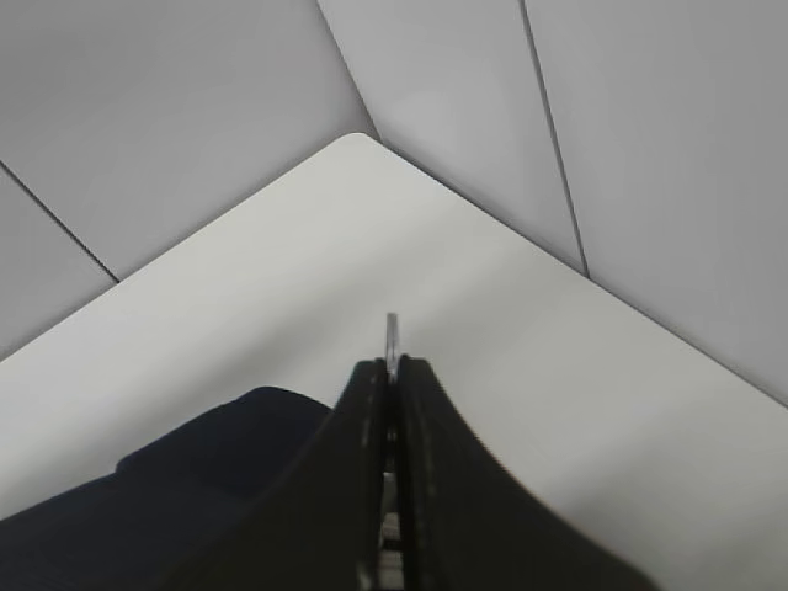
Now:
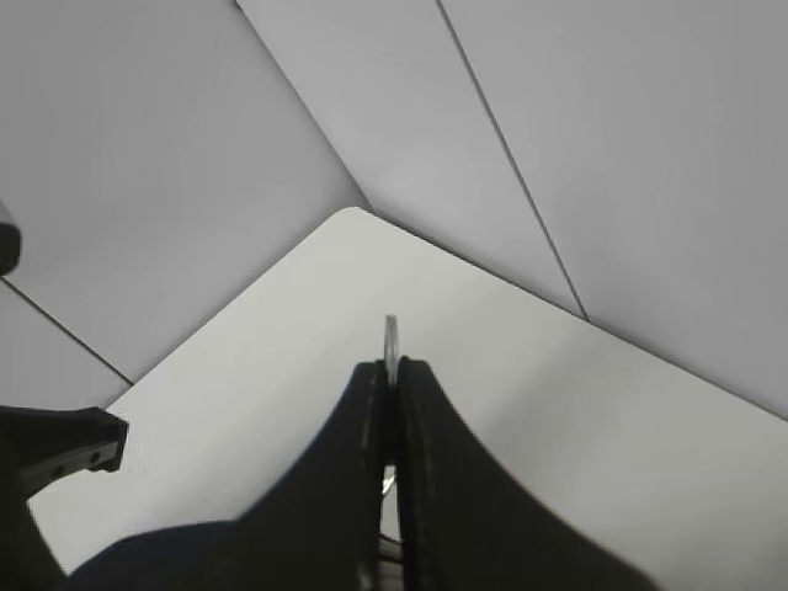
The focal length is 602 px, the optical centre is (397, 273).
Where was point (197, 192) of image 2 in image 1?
[203, 95]
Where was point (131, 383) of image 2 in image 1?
[115, 282]
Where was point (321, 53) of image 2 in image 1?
out of view
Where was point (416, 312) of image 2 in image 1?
[417, 249]
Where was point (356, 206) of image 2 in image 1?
[363, 133]
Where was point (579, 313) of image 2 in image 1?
[581, 269]
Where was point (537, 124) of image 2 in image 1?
[586, 71]
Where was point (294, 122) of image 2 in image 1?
[312, 35]
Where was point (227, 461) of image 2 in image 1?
[211, 369]
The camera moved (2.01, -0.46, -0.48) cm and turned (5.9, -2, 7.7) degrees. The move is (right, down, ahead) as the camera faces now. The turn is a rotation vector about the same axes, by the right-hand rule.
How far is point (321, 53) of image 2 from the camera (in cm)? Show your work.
Same point in image 1: out of view, so can't triangulate
Depth ≈ 52.0 cm
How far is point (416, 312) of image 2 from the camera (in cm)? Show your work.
Same point in image 1: (417, 249)
Lens distortion: small
Corrected for the turn = (417, 249) rotated by (-5.9, 2, -7.7) degrees = (439, 307)
Parallax in x = 439 - 416 = 23 px
Pixels from centre = 439 - 397 = 42 px
Depth = (focal length · move right - pixels from centre · move ahead) / parallax = (602 · 2.01 - 42 · (-0.48)) / 23 = (1210.02 - (-20.16)) / 23 = 1230.18 / 23 = 53.5 cm
